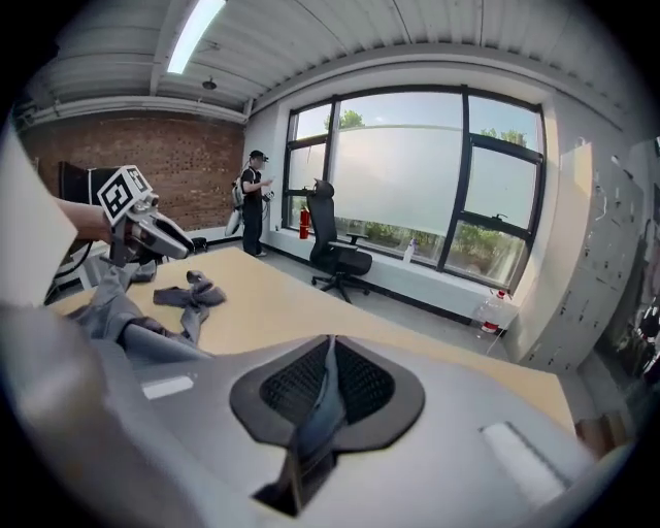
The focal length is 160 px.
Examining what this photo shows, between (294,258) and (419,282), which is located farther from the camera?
(294,258)

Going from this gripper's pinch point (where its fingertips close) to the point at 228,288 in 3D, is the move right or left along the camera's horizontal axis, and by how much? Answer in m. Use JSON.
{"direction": "left", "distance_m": 0.246}

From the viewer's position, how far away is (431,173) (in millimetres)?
1370

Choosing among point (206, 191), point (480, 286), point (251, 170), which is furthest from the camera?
point (206, 191)

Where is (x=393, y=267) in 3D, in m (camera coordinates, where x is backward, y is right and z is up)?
(-1.567, 0.600, -0.078)

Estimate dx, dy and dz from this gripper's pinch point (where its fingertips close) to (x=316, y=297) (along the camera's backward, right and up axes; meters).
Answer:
(-0.230, -0.037, -0.030)

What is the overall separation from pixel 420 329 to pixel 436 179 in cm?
150.7

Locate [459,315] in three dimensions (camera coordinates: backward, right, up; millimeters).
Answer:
(-1283, 1250, -558)

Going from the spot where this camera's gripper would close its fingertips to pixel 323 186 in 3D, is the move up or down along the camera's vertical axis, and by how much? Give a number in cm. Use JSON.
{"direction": "up", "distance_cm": 72.9}

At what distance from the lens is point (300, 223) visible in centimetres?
210.1

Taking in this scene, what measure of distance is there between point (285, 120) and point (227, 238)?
2474 mm

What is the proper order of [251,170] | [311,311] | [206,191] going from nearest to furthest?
1. [311,311]
2. [251,170]
3. [206,191]

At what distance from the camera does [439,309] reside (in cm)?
139.0

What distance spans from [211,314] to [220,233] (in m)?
3.248

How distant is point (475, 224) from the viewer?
1239 millimetres

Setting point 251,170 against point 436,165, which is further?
point 251,170

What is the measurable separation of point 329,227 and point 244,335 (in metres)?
1.366

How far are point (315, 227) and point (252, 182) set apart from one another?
121.1 cm

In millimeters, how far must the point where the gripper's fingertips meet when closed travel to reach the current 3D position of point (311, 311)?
194

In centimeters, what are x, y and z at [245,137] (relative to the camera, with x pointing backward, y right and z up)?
(-234.0, -178.6, 243.0)

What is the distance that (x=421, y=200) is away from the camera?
1.512 metres

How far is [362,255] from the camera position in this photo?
1549mm

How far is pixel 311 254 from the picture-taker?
4.755 ft

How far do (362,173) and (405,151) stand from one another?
0.581m

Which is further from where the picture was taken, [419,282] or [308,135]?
[308,135]

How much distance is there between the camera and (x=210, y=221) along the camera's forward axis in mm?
2446

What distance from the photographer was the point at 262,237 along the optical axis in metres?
2.722
